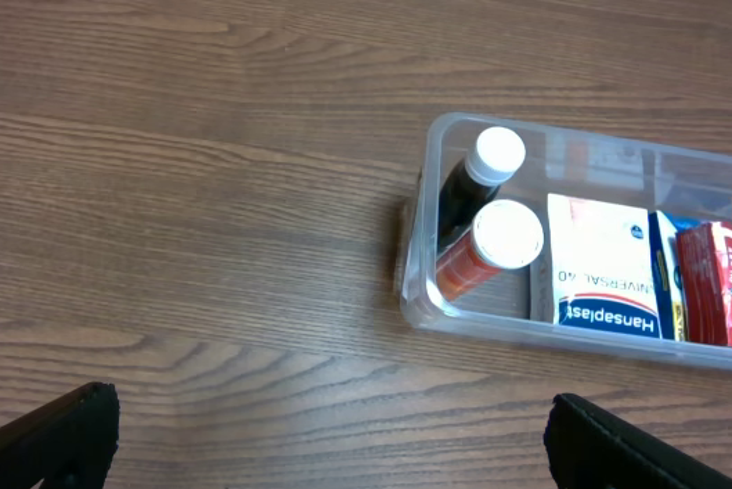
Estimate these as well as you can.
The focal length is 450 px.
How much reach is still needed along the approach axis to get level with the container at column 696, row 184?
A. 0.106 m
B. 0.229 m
B. 0.229 m
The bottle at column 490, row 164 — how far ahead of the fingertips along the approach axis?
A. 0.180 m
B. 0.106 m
A. 0.180 m
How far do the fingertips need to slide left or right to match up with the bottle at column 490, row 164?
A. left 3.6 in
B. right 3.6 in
B. right 3.6 in
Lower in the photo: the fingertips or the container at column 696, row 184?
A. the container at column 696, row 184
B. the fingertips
B. the fingertips
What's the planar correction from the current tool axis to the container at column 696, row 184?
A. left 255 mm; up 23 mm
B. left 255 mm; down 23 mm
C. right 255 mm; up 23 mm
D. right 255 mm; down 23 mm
D. right 255 mm; down 23 mm
